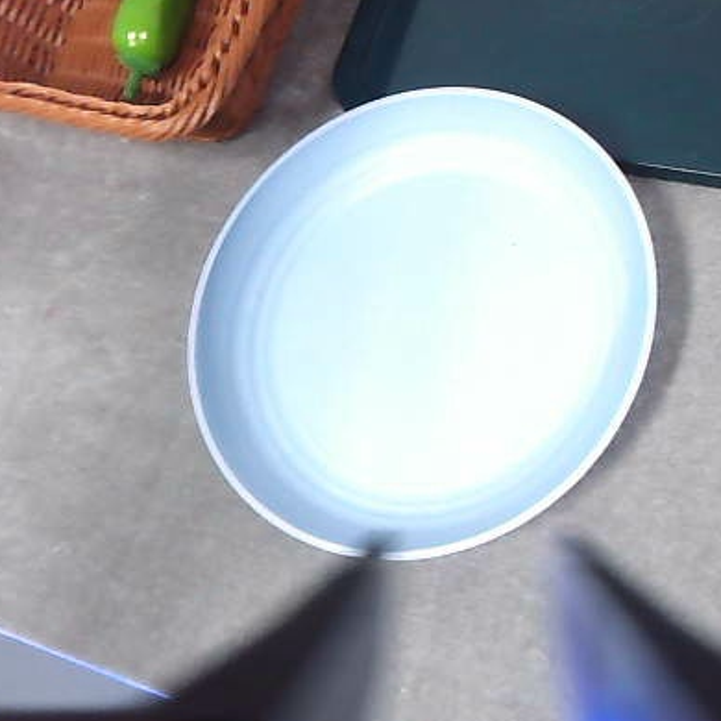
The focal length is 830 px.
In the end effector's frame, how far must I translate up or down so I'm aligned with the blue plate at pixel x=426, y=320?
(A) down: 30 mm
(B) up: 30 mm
(A)
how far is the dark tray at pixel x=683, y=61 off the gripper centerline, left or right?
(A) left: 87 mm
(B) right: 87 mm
(B)
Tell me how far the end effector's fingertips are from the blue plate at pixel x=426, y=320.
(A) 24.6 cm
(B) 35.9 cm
(A)
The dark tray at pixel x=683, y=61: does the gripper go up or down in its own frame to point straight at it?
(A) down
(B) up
(B)
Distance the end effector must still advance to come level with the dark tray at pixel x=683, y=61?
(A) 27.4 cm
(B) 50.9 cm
(A)
